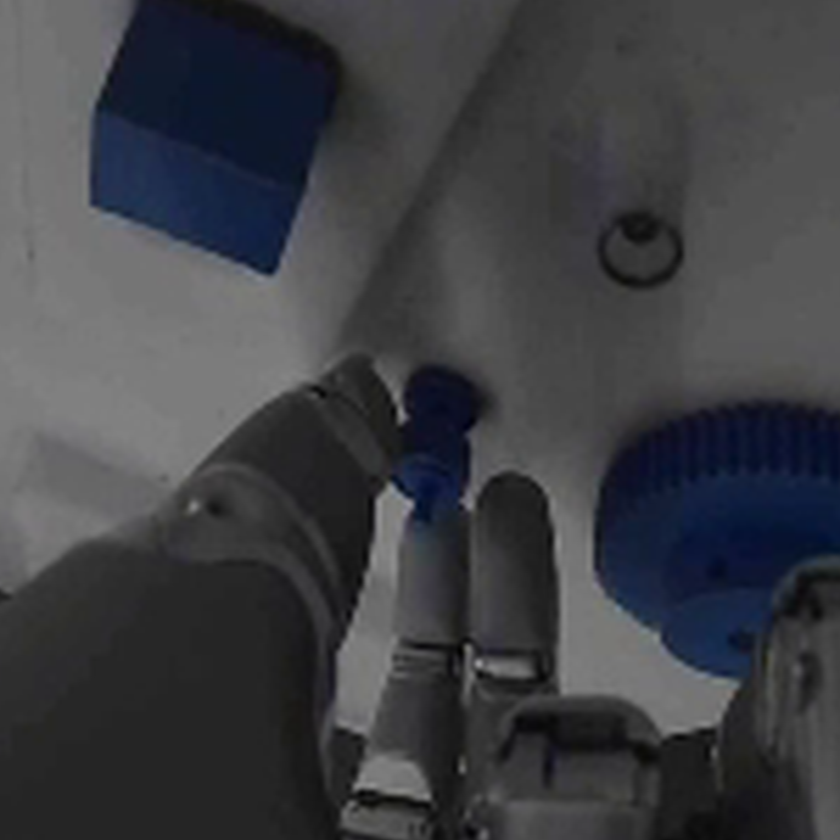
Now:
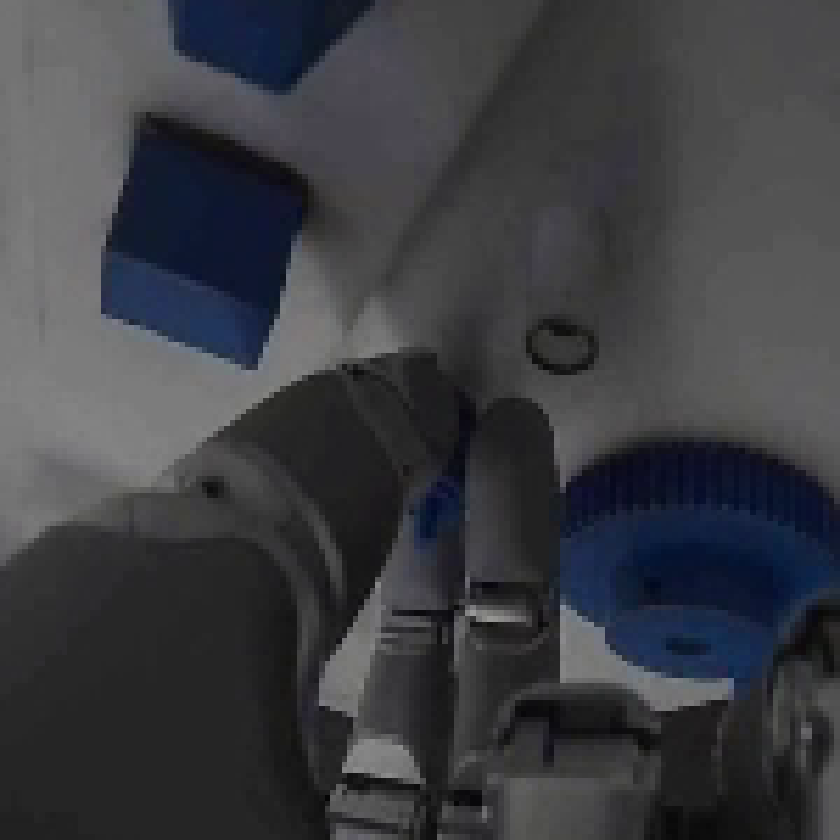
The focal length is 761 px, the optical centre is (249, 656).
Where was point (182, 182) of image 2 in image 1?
[189, 41]
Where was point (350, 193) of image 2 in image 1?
[387, 68]
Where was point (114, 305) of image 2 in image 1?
[105, 193]
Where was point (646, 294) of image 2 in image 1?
[720, 215]
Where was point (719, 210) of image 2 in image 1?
[807, 107]
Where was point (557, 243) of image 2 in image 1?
[626, 139]
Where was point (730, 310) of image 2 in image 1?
[813, 236]
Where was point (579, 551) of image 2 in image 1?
[635, 533]
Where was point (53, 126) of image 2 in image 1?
[42, 0]
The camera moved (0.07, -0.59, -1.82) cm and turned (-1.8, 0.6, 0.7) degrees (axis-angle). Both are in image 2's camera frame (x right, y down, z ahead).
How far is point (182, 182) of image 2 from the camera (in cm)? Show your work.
Match in image 1: (189, 41)
Lens distortion: too large to triangulate
Depth ≈ 8.3 cm
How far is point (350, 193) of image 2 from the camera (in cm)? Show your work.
Match in image 1: (387, 68)
Lens distortion: too large to triangulate
Depth ≈ 8.7 cm
